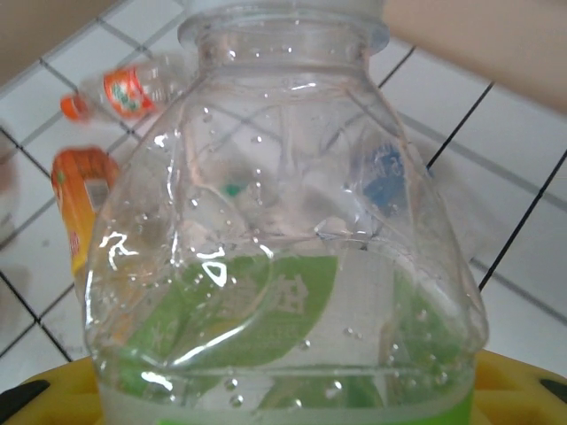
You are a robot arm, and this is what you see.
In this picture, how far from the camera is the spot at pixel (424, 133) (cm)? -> 37.4
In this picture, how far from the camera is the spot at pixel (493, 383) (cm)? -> 6.6
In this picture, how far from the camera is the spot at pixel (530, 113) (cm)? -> 37.0
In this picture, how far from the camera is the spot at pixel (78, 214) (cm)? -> 30.6
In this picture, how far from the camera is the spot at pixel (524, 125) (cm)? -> 36.5
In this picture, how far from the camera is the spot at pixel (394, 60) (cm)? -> 41.9
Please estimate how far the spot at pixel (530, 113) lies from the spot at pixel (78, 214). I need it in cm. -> 46.2
